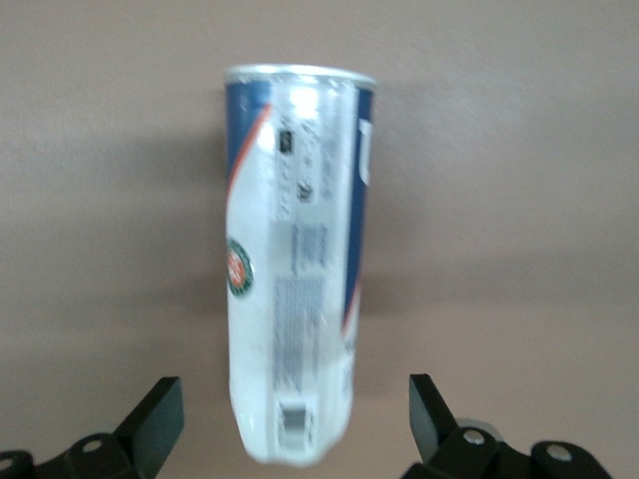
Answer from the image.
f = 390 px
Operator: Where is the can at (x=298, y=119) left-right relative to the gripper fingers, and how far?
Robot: 0.1 cm right
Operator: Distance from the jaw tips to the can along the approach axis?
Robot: about 0.8 cm
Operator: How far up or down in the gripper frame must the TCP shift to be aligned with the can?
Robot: 11.0 cm up
